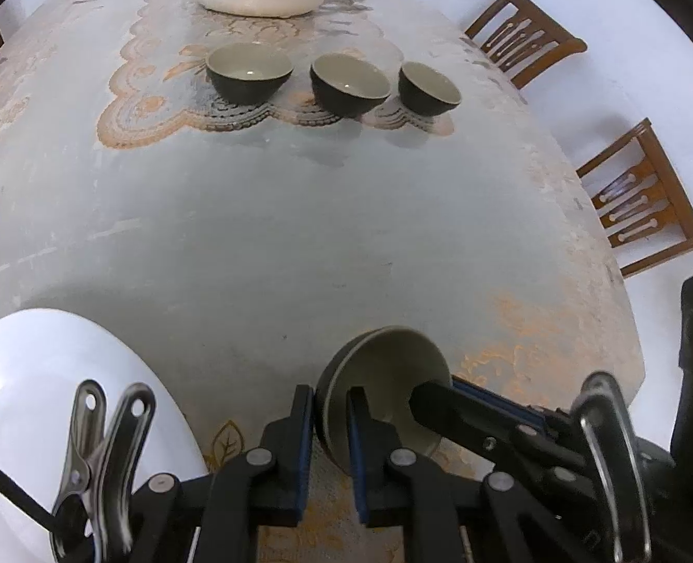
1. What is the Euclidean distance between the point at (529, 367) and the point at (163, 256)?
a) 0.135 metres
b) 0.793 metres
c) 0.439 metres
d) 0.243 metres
d
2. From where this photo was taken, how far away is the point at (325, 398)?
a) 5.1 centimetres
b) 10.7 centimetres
b
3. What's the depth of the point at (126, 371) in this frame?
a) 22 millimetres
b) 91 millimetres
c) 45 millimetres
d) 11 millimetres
b
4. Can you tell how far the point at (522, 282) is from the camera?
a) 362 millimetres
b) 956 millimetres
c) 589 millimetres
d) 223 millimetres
d
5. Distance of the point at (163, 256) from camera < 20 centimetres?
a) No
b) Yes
b
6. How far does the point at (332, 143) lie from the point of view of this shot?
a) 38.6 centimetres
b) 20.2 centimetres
b
